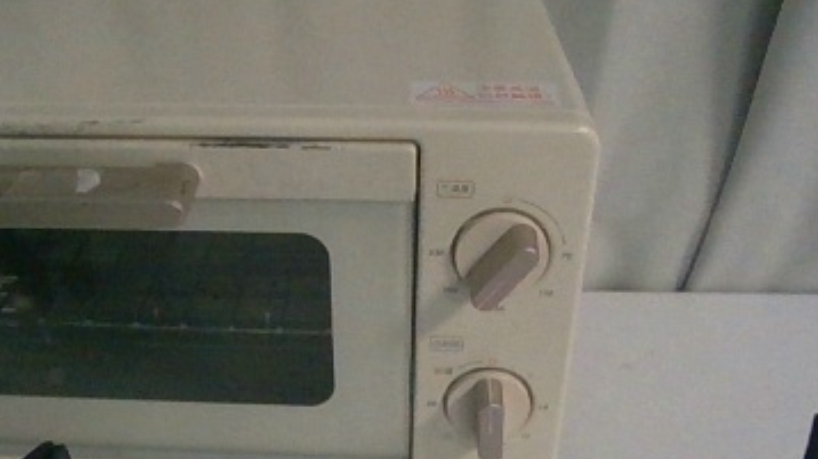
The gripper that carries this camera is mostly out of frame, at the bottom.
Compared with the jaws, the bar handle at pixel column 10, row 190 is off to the left.
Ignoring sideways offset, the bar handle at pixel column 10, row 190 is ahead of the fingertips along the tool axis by 0.208 m.
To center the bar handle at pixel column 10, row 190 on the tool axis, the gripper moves 0.120 m left and 0.072 m down.
